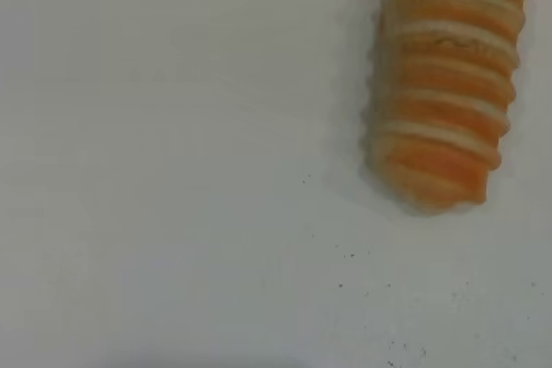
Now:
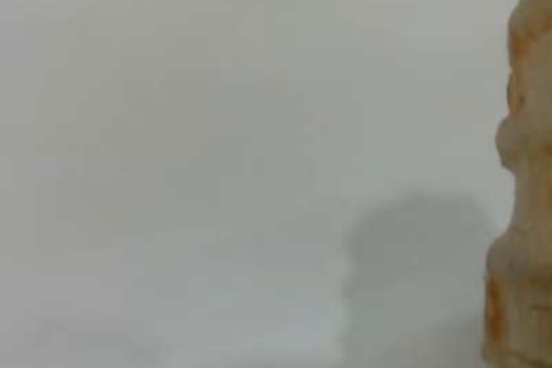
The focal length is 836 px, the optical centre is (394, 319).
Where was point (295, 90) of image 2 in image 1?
out of view
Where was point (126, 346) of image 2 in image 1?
out of view
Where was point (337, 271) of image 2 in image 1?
out of view
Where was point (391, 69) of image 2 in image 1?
out of view
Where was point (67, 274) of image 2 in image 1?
out of view
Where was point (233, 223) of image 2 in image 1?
out of view
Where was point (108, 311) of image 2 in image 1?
out of view
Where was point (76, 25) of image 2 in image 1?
out of view
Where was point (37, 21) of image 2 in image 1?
out of view
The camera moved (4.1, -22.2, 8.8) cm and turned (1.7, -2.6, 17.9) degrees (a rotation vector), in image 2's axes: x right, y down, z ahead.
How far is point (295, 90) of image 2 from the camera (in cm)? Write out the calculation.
Match in image 1: out of view, so can't triangulate
Depth ≈ 34.1 cm
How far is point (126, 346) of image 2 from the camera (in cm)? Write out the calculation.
Match in image 1: out of view, so can't triangulate
Depth ≈ 32.0 cm
